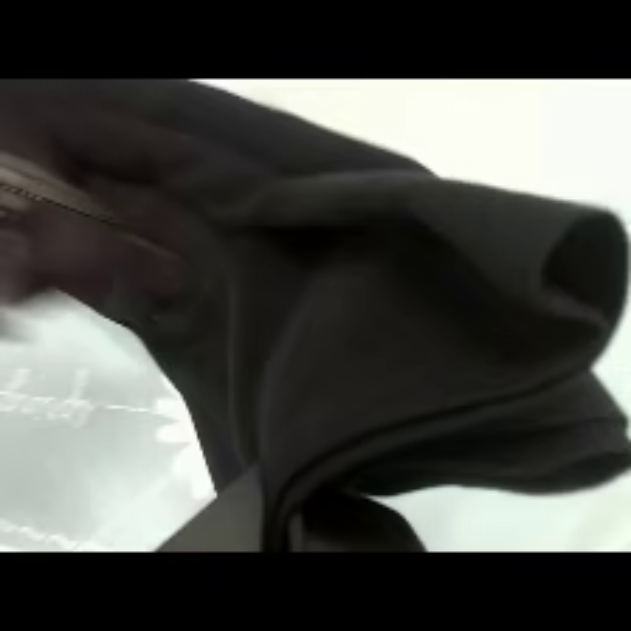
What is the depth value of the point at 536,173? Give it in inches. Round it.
14 in
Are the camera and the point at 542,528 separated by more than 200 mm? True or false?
True
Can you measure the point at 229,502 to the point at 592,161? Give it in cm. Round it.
28 cm
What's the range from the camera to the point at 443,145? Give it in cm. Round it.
37 cm
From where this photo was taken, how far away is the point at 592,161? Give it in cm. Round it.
34 cm
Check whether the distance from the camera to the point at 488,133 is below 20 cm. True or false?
False
